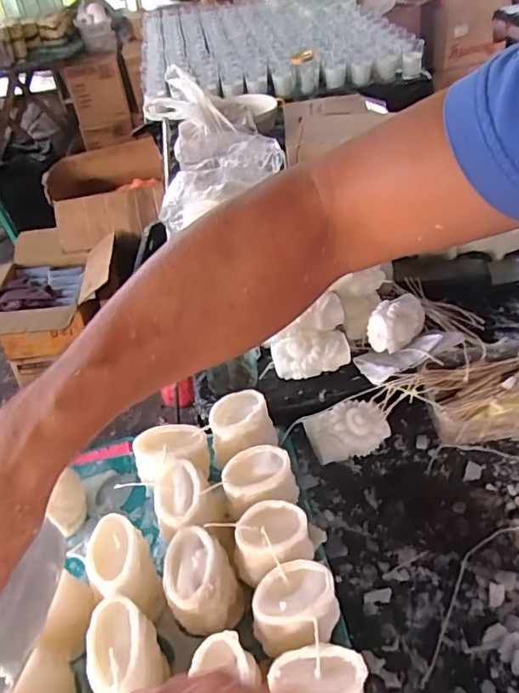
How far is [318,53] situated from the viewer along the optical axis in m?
1.627

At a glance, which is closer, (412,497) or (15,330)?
(412,497)

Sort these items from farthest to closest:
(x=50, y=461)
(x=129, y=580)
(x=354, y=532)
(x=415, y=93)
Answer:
(x=415, y=93) > (x=354, y=532) > (x=129, y=580) > (x=50, y=461)

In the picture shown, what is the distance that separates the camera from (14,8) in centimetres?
231.5

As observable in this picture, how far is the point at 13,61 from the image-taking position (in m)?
2.258

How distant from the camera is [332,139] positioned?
38.58 inches

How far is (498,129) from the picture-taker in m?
0.260

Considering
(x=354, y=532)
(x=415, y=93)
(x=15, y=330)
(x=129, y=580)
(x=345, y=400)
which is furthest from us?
(x=415, y=93)

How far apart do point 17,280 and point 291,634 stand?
1.431 meters

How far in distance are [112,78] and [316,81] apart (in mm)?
1461

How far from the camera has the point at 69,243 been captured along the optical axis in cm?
170.2

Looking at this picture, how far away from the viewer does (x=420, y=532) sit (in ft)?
1.961

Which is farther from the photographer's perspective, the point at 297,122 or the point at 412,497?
the point at 297,122

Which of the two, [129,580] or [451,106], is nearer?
[451,106]

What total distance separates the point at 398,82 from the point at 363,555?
1461mm

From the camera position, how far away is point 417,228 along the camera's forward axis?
0.307 m

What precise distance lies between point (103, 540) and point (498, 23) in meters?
2.480

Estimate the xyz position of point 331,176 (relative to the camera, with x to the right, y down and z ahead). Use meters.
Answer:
(0.043, -0.101, 0.321)

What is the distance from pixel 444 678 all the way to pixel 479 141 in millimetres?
476

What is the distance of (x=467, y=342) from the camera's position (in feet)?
2.335

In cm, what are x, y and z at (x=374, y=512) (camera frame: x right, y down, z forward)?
(13.3, 19.1, 62.1)

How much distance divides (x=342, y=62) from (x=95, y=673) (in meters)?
1.626

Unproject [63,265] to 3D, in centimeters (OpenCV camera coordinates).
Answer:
(-62.7, -25.9, 172.4)
